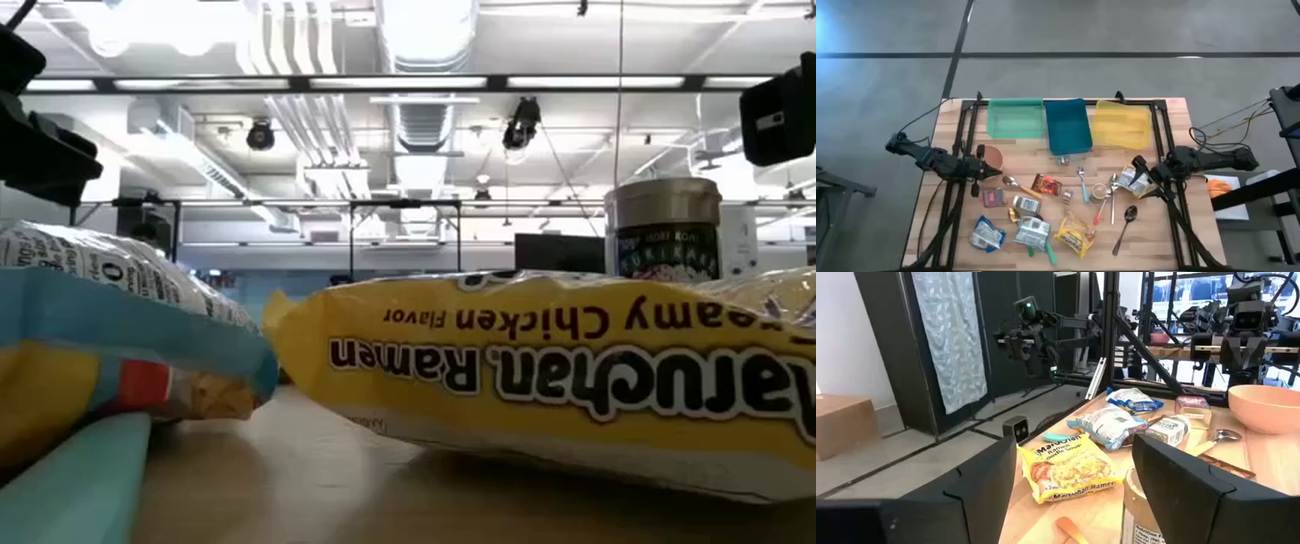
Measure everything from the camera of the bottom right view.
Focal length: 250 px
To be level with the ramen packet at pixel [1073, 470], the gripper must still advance 195mm.
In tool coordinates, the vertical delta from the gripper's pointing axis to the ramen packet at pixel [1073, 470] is 148mm down.
